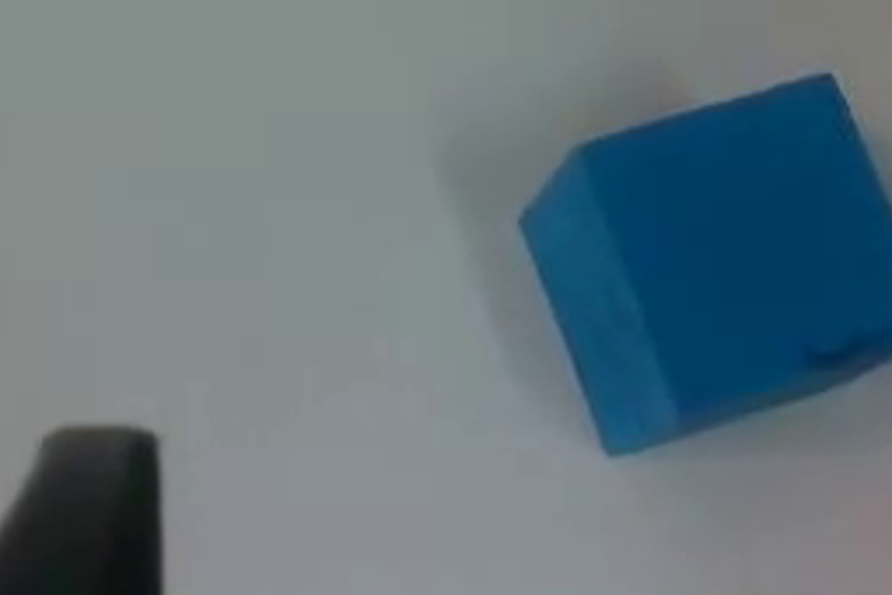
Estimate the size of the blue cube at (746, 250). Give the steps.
Actual size ~ 6.3 cm
Edge pixels: (560, 321), (887, 198)
Apparent size = sqrt((887 - 560)**2 + (321 - 198)**2) = 349 px
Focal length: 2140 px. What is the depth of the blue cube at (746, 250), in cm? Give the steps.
Distance from the camera = focal length * actual size / apparent size = 2140 * 6.3 / 349 = 38.6 cm
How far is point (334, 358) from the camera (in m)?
0.402
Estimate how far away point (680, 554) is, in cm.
39.4
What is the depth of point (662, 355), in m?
0.360
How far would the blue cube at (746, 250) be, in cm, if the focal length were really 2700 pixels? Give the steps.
Distance from the camera = focal length * actual size / apparent size = 2700 * 6.3 / 349 = 48.7 cm
